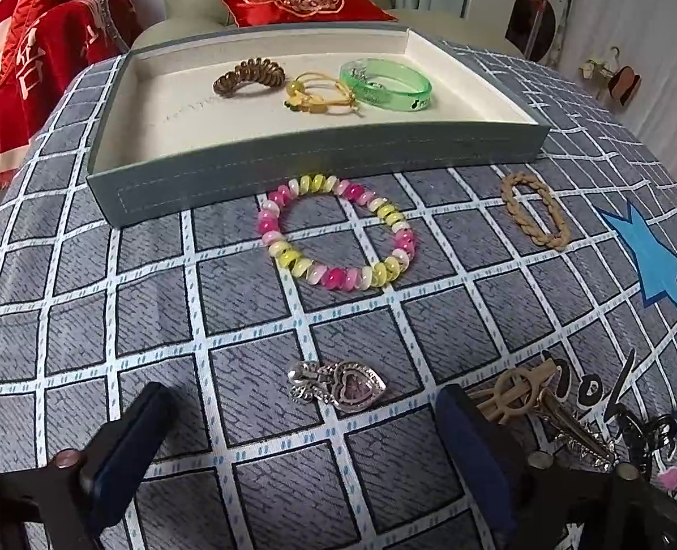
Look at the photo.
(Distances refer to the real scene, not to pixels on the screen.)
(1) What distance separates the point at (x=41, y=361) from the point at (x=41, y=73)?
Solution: Best guess: 774 mm.
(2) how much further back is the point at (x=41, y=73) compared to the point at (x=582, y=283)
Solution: Looks like 284 mm.
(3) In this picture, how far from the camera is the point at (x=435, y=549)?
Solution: The depth is 87 mm.
